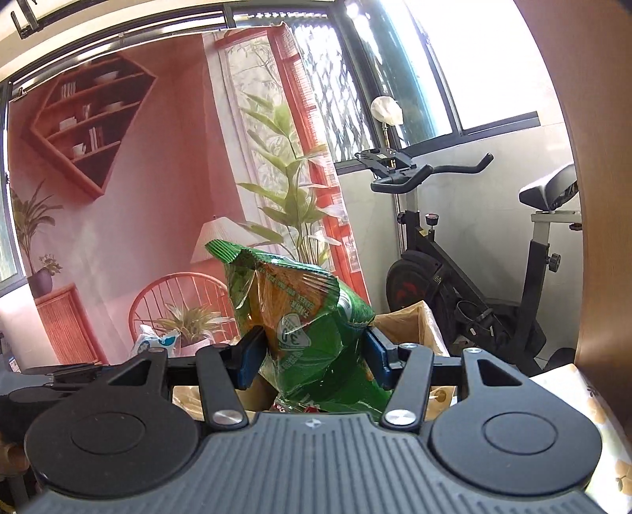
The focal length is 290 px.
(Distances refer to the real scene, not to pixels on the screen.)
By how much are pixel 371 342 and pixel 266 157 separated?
0.977 m

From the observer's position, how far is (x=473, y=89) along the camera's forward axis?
3.423 feet

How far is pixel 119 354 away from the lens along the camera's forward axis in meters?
0.817

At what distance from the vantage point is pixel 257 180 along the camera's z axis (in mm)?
983

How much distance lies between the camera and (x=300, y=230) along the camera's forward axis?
105.9 centimetres

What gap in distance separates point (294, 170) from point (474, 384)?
40.83 inches

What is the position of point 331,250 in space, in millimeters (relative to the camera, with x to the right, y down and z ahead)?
(67, -40, 1114)

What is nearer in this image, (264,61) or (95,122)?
(95,122)

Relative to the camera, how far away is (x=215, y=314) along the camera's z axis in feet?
3.136

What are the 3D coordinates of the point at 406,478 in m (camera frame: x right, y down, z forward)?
(0.016, 0.038, 0.039)

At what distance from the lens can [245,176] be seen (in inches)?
37.94

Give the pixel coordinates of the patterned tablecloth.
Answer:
(600, 419)

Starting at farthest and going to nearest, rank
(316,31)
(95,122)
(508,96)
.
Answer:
(316,31) → (508,96) → (95,122)

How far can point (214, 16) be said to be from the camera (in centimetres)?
121.9

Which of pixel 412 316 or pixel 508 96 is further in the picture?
pixel 508 96

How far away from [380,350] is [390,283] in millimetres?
1367

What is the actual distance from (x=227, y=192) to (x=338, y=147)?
898 millimetres

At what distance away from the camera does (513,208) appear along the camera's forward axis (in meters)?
0.952

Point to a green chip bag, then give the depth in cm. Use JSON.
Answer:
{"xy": [300, 316], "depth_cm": 11.8}
